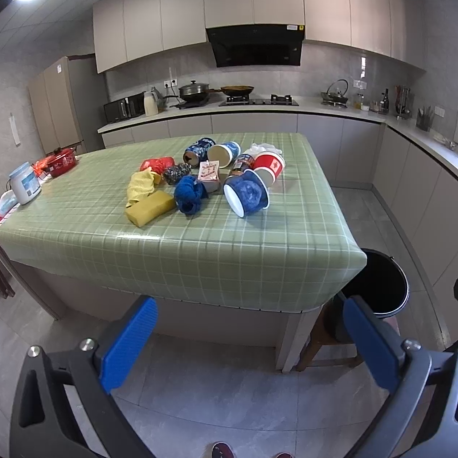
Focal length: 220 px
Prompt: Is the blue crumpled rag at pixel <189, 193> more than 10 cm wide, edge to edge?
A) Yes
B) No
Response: B)

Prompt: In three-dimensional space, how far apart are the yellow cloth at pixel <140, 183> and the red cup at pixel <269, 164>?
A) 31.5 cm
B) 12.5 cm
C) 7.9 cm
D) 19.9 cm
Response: A)

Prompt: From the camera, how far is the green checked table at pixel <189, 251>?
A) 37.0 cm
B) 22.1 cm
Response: A)

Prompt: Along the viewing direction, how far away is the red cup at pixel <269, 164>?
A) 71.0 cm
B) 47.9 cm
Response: B)

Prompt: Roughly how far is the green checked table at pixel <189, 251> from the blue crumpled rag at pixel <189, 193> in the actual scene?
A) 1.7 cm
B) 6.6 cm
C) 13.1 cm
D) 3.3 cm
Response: C)

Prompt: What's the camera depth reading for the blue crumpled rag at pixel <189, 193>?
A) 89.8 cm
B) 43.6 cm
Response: B)

